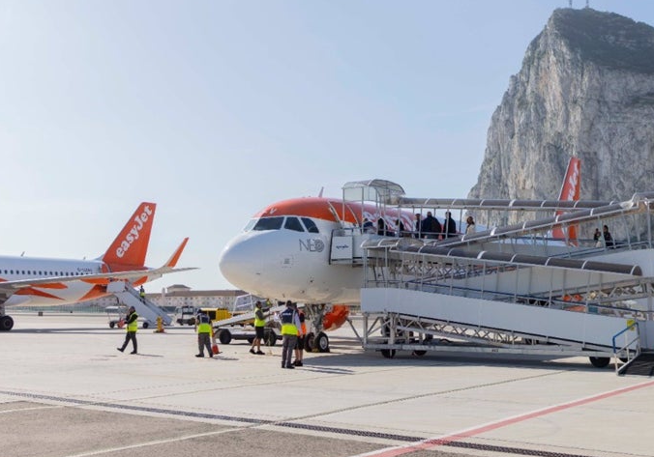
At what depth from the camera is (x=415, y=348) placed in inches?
928

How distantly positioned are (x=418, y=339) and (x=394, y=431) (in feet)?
47.5

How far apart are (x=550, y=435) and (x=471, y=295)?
48.4ft

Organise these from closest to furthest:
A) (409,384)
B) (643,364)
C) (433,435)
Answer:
(433,435)
(409,384)
(643,364)

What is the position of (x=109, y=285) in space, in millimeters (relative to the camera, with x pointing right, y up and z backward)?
(-14794, -3919, -50752)

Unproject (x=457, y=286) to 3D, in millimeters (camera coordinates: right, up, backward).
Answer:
(3916, -1773, -24047)

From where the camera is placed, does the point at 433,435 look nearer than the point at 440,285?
Yes

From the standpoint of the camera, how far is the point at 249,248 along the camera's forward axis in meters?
22.4

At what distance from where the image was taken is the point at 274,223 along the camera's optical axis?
2329 centimetres

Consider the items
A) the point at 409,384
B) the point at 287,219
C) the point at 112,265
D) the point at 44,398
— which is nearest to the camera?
the point at 44,398

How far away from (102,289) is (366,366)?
34507 millimetres

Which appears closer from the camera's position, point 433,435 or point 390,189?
point 433,435

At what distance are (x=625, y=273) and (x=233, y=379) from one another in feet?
37.3

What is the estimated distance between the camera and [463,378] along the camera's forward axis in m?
16.7

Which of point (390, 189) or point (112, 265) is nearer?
point (390, 189)

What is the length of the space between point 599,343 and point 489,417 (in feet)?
35.2

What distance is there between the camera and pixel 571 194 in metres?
42.7

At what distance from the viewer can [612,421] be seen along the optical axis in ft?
34.7

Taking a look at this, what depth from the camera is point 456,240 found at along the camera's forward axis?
24553 millimetres

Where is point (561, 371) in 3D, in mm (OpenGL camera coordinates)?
(5552, -3426, -19185)

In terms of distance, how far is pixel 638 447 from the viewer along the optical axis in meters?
8.62

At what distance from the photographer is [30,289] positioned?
4464 cm

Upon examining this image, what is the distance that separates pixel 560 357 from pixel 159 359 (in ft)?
37.1
